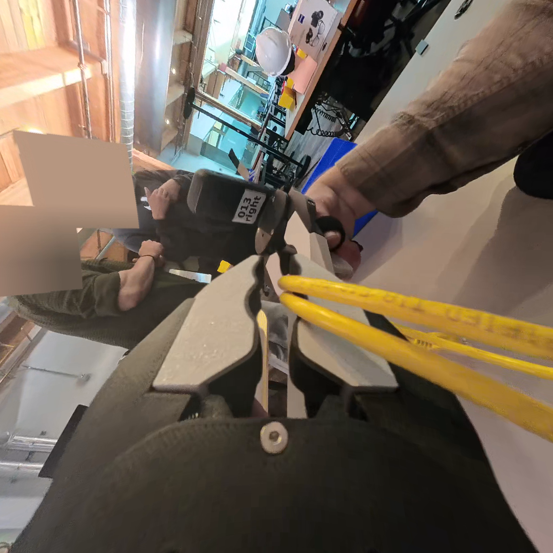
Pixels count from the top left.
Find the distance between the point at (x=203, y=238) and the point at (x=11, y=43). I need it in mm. 3201 mm
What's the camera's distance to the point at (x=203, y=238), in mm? 1444 mm
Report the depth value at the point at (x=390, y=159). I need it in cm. 23.5 cm
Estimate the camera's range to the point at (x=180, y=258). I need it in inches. 55.1 in
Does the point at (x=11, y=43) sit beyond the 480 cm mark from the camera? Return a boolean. false
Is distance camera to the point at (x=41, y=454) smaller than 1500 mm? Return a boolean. false
